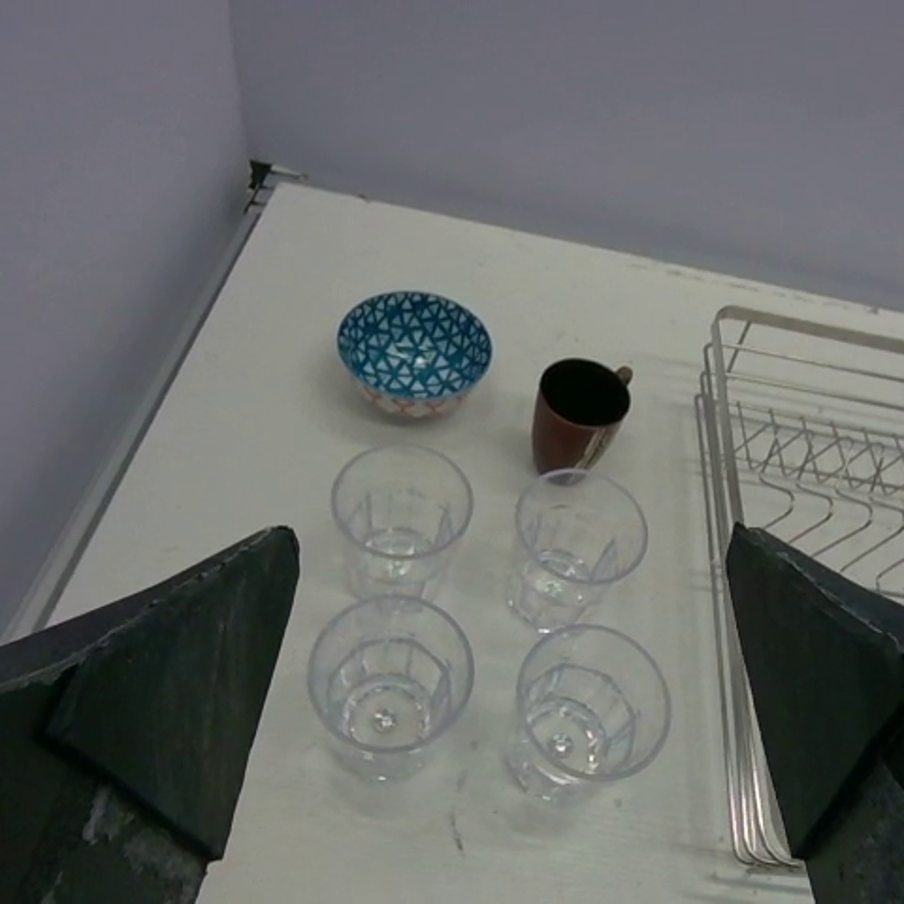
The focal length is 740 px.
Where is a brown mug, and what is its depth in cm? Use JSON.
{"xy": [582, 403], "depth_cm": 56.0}
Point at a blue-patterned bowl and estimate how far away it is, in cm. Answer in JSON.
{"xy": [415, 349], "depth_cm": 61.1}
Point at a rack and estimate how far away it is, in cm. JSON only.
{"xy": [901, 460], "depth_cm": 67.0}
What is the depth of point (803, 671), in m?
0.110
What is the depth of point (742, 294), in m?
0.781
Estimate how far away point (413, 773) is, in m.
0.426
